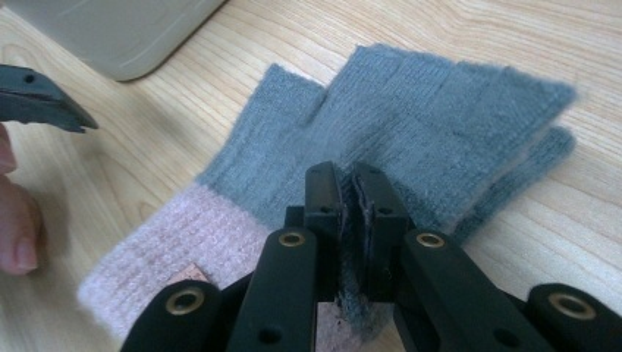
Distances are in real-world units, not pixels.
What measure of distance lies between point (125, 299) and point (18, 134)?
0.625ft

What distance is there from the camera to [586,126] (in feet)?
0.417

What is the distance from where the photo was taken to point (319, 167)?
9.3 centimetres

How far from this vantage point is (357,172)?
0.091 meters

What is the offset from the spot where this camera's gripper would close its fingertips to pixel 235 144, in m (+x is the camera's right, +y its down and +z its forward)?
(-0.038, -0.019, 0.011)

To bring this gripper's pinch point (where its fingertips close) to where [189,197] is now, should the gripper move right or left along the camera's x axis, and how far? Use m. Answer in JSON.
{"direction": "left", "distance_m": 0.050}

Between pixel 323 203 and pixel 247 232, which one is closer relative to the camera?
pixel 323 203

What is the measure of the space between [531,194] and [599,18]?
0.094 metres

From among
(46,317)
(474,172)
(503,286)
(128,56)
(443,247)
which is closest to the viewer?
(443,247)

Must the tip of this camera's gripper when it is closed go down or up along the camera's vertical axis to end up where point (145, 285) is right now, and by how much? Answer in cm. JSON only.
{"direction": "down", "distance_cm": 2.5}

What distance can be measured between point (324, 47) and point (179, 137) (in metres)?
0.093

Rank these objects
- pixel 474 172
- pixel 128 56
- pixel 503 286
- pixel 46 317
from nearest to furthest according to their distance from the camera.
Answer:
pixel 474 172, pixel 503 286, pixel 46 317, pixel 128 56

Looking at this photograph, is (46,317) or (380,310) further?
(46,317)

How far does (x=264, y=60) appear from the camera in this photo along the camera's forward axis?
181 millimetres

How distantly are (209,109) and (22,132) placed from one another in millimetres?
133

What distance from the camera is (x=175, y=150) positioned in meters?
0.171

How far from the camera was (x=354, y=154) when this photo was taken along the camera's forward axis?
10.5 cm

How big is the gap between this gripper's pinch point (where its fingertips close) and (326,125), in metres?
0.025

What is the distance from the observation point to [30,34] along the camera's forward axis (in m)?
0.247

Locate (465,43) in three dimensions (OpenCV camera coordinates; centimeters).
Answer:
(7.6, -6.5, 15.5)

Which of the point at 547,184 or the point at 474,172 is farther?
the point at 547,184

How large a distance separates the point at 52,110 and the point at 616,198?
202 millimetres

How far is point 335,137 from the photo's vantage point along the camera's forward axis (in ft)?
0.364

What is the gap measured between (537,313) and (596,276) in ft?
0.264

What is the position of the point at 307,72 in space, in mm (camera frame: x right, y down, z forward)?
(-2, -55, 171)

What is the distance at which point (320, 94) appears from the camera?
129 millimetres

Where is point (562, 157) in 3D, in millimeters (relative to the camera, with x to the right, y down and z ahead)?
(92, -7, 116)
